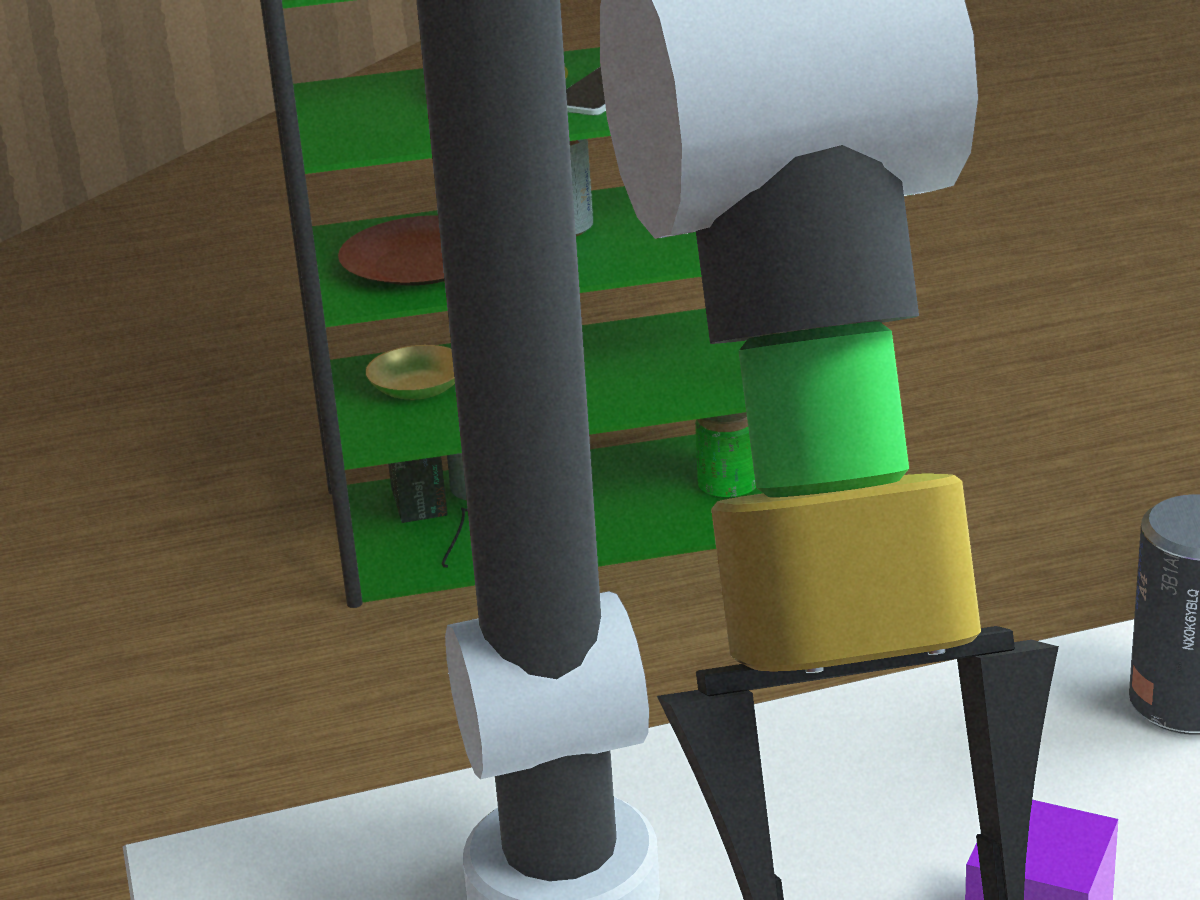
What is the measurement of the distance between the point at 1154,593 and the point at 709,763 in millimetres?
659

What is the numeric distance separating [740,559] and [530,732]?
1.519ft

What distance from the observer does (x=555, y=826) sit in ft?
3.52

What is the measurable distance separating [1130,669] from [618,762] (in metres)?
0.31

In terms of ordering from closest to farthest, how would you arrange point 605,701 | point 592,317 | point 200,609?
1. point 605,701
2. point 200,609
3. point 592,317

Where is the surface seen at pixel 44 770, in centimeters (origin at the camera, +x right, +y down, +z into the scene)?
(-62.4, 36.0, 244.2)

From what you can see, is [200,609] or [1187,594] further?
[200,609]

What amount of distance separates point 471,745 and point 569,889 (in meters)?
0.09

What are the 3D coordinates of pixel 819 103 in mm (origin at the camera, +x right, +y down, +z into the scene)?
(57, -90, 565)

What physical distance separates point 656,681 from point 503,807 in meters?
1.45

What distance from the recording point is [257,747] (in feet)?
8.06

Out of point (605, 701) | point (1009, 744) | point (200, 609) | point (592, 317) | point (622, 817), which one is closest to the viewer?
point (1009, 744)

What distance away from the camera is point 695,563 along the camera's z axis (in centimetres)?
274.1

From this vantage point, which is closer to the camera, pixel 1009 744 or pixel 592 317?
pixel 1009 744

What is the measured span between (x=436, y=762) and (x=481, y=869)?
1.32 m

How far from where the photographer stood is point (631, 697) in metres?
1.04

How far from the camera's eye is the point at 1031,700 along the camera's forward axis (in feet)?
1.97

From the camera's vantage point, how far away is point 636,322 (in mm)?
2907

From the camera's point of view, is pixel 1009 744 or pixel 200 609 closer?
pixel 1009 744

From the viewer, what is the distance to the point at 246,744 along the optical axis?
246.2 centimetres

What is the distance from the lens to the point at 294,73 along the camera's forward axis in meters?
4.33

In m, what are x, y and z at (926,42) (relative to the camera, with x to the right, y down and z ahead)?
(0.085, -0.107, 0.569)

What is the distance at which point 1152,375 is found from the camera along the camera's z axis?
3110mm
